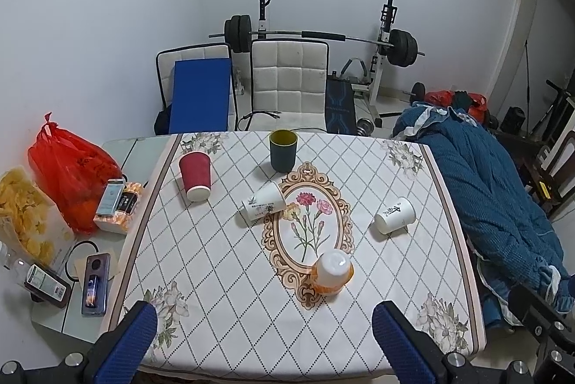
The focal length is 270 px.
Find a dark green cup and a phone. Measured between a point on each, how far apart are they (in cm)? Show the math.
Dark green cup: at (284, 140), depth ≈ 67.7 cm
Phone: at (98, 264), depth ≈ 57.3 cm
Offset in the image plane ≈ 56.9 cm
Depth offset = 67.7 − 57.3 = 10.4 cm
Distance = √(offset in the image plane² + depth offset²) = √(56.9² + 10.4²) = 57.8 cm
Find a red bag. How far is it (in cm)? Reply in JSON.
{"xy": [71, 169], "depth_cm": 55.5}
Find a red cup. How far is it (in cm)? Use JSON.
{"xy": [194, 165], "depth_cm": 64.9}
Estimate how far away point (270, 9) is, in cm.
167.4
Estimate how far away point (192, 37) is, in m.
1.52
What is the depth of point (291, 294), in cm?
53.7
